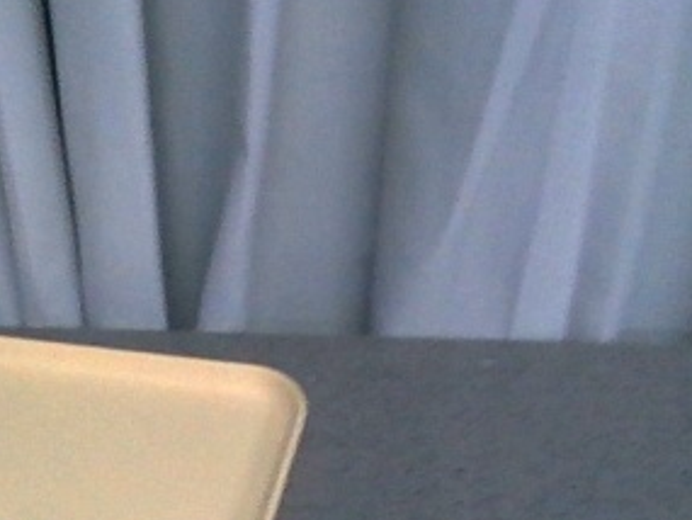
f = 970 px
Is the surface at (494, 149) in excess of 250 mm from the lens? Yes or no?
yes

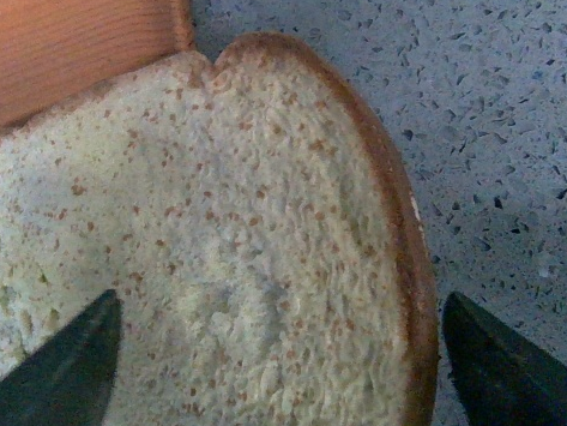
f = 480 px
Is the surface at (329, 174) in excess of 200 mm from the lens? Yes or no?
no

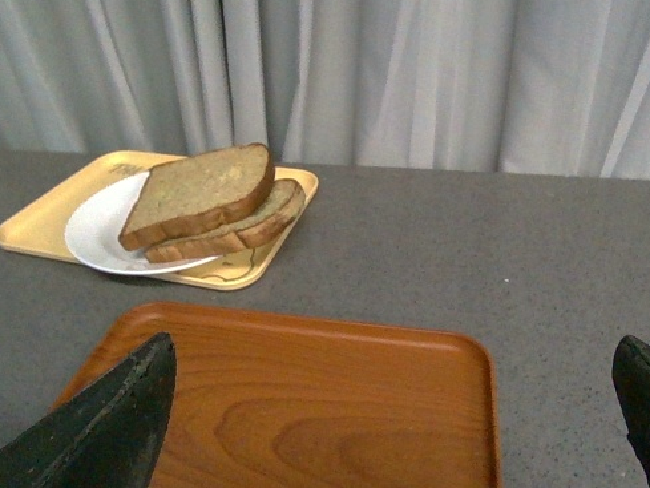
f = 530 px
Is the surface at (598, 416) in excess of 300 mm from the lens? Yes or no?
yes

